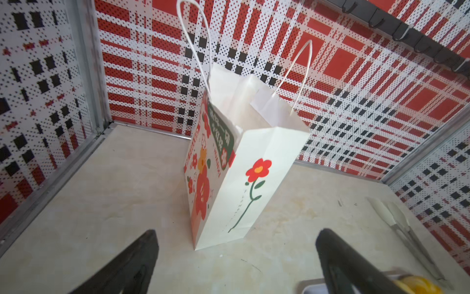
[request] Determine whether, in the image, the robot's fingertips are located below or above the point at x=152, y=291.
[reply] above
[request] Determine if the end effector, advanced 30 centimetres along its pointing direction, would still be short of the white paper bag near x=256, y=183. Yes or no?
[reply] no
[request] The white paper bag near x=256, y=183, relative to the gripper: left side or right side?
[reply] right
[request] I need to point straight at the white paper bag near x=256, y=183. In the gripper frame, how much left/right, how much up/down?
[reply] right: 3.0 centimetres, down: 6.8 centimetres
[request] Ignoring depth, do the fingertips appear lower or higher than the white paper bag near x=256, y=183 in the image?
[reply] lower
